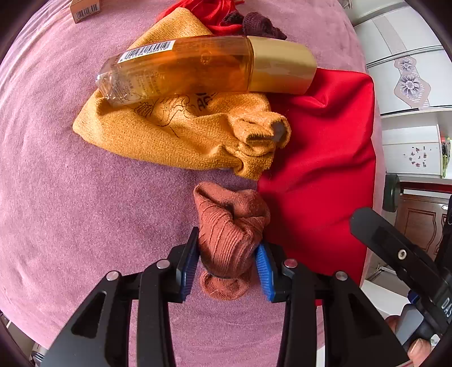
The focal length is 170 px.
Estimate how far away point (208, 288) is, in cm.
11.1
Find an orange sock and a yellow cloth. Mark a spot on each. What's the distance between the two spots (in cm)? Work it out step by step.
Orange sock: pixel (233, 219), depth ≈ 9.5 cm
Yellow cloth: pixel (234, 131), depth ≈ 8.0 cm
Offset across the image ≈ 4.4 cm
Depth offset = 9.5 − 8.0 = 1.5 cm
Straight-line distance = √(offset across the image² + depth offset²) = √(4.4² + 1.5²) = 4.6 cm
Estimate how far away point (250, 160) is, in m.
0.09
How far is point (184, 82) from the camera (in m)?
0.08
